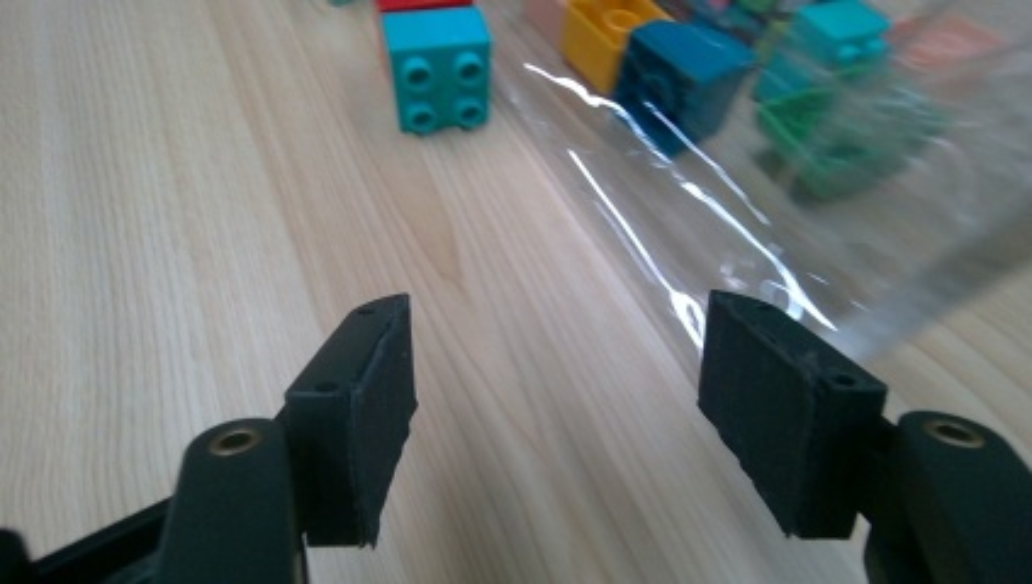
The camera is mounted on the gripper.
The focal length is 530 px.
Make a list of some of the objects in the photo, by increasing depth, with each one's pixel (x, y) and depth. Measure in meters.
blue toy block: [690, 76]; 0.158 m
blue toy block: [439, 59]; 0.160 m
teal toy block: [843, 32]; 0.174 m
blue toy block: [826, 40]; 0.175 m
clear plastic bag: [867, 203]; 0.178 m
red toy block: [952, 47]; 0.196 m

